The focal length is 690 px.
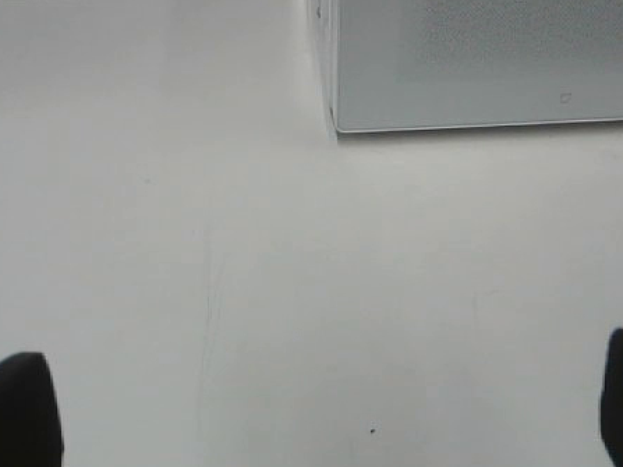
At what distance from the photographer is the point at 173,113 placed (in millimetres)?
581

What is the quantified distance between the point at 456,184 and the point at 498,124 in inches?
2.60

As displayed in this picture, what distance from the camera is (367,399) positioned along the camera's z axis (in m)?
0.406

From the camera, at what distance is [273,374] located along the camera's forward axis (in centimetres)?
41.9

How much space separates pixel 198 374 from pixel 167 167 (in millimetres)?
184

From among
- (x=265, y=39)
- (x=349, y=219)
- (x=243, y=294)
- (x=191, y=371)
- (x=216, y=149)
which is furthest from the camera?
(x=265, y=39)

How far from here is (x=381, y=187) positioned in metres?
0.519

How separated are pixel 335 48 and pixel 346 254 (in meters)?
0.144

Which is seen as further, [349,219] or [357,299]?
[349,219]

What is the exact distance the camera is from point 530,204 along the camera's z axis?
504 millimetres

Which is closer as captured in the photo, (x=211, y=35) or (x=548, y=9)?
(x=548, y=9)

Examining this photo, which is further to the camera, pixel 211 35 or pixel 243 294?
pixel 211 35

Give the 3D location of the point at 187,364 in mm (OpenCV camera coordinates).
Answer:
(-76, 80, 425)

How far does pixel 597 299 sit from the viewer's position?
448 mm

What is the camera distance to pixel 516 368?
41.7cm

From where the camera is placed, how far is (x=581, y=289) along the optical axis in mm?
453

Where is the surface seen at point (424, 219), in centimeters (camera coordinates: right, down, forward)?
(8.2, -1.0, 49.7)

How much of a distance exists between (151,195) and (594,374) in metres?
0.329

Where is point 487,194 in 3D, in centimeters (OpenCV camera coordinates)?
(13.2, -2.9, 51.2)

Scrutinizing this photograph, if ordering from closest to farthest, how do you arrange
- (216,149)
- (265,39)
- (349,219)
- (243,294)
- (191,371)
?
(191,371)
(243,294)
(349,219)
(216,149)
(265,39)

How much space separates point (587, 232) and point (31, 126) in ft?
1.454

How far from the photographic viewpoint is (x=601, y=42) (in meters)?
0.484

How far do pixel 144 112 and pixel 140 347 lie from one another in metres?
0.231
